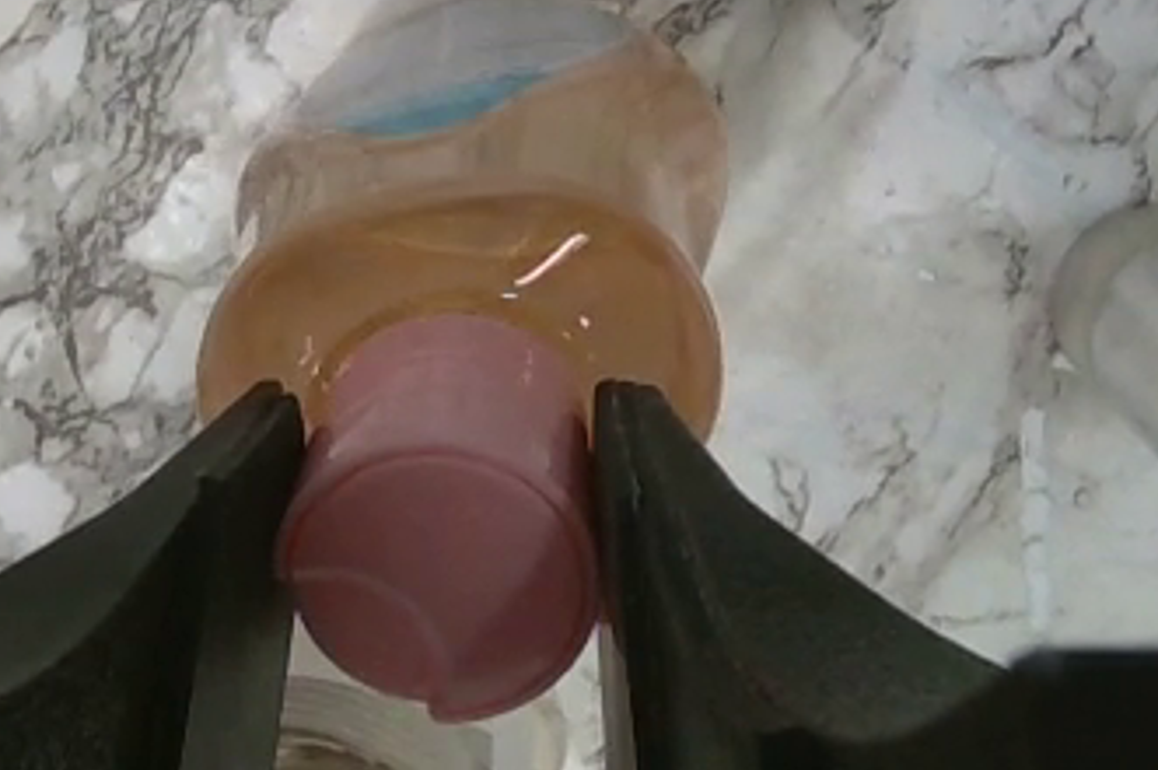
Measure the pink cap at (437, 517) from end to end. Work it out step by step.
Actual span ~ 3.9 cm
Endpoints: (437, 320), (437, 715)
Span in pixels = 715 - 320 = 395 px
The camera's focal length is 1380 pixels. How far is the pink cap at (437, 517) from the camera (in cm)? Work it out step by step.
Depth = focal length * actual span / span in pixels = 1380 * 3.9 / 395 = 13.6 cm
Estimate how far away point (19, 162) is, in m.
0.322
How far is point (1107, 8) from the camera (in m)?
0.314
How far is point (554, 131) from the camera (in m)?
0.181
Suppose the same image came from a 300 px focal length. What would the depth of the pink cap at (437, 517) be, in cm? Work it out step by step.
Depth = focal length * actual span / span in pixels = 300 * 3.9 / 395 = 3.0 cm
